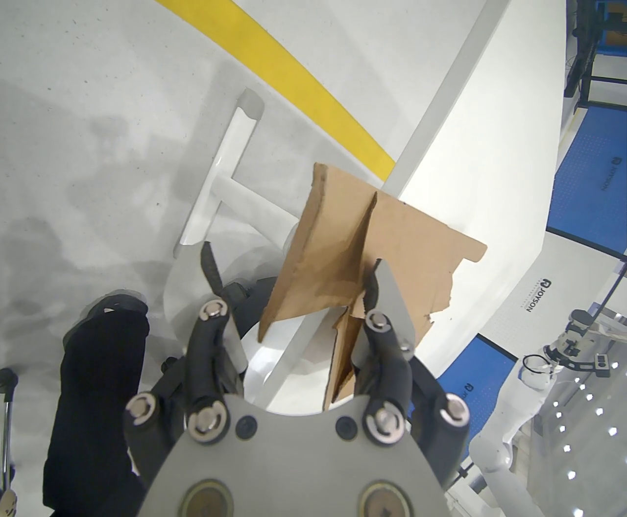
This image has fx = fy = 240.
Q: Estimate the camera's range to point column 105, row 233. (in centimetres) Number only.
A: 57.0
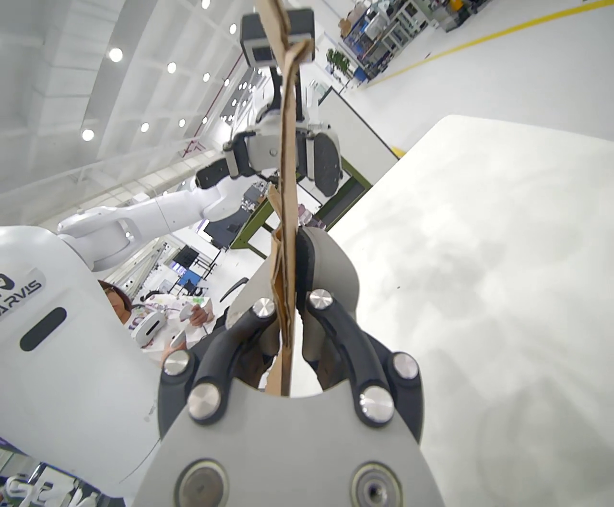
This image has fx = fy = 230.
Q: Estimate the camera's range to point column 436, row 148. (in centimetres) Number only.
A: 49.8
